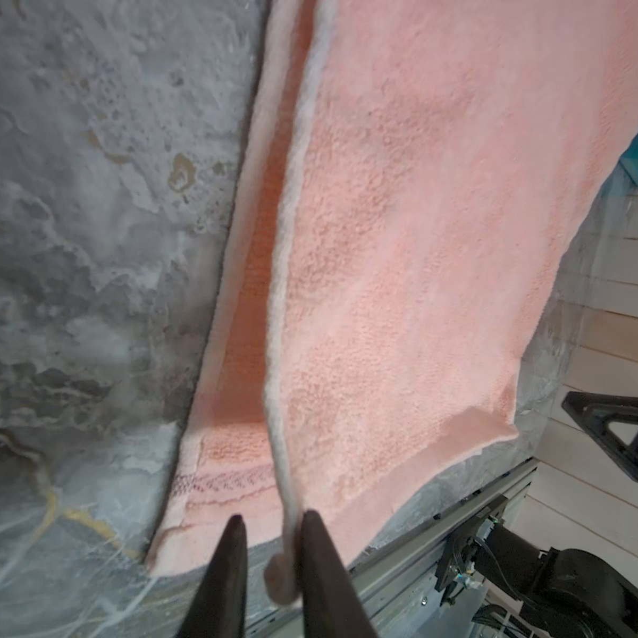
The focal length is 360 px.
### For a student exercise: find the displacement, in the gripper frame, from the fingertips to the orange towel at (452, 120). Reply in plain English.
In the end effector's own frame, reaching the orange towel takes a move of 6.9 centimeters to the right, 9.3 centimeters up and 9.0 centimeters forward.

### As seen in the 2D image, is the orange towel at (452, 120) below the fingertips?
No.

